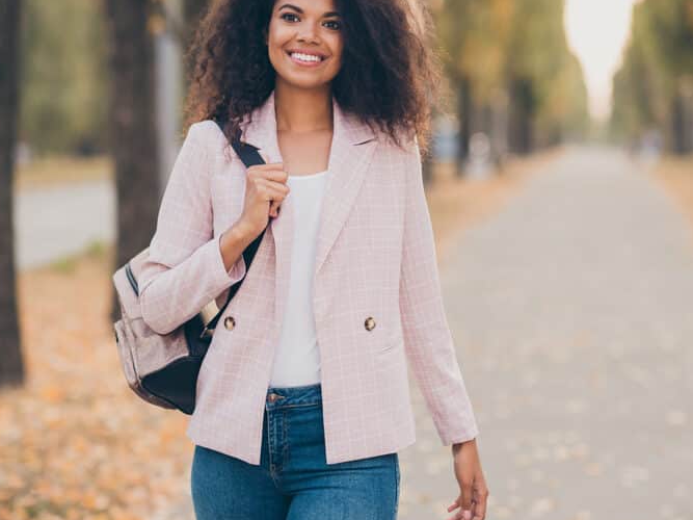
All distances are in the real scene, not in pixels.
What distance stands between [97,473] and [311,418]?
12.5 ft

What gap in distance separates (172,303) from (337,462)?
464mm

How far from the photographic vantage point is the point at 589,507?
5.71m

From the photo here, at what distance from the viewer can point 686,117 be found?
59.4 metres

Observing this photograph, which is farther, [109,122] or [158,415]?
[109,122]

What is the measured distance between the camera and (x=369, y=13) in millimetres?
2681

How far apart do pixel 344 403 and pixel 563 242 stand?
16575 mm

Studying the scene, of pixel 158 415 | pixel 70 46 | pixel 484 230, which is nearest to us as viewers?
pixel 158 415

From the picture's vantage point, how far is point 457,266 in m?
15.7

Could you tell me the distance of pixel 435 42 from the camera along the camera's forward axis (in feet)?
10.1

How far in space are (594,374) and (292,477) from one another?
261 inches

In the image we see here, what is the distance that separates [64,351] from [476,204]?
17.0 metres

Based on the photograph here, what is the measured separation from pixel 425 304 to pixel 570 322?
8751 millimetres

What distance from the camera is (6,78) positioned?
312 inches

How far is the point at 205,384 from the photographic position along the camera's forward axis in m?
2.60

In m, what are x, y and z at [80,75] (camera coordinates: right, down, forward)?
(-9.49, -6.58, 44.19)

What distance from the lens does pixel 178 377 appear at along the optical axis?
2.60 meters

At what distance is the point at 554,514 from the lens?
560 centimetres

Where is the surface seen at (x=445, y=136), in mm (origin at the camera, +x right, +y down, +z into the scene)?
(3983, -4967, 49685)

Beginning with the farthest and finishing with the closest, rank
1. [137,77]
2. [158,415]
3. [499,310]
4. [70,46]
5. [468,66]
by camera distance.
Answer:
[70,46] > [468,66] > [499,310] > [137,77] > [158,415]

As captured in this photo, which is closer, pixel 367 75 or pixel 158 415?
pixel 367 75

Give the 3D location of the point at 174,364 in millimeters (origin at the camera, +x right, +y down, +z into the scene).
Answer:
(-359, 217, 2576)

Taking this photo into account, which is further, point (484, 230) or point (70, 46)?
point (70, 46)
